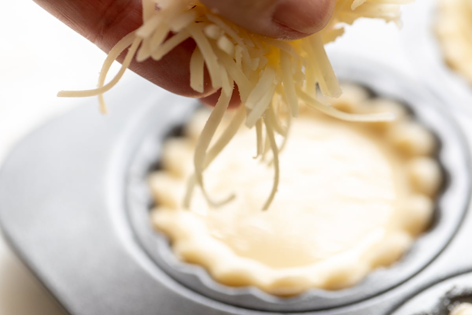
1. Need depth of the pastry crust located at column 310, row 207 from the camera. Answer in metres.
0.233 metres
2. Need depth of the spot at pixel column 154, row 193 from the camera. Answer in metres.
0.240 metres
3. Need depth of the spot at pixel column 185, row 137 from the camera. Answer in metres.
0.257 metres
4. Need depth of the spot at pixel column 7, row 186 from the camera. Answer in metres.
0.238 metres
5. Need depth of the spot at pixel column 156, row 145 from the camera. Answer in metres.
0.251 metres
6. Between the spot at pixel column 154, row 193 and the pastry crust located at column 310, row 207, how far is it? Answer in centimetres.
4.3 centimetres
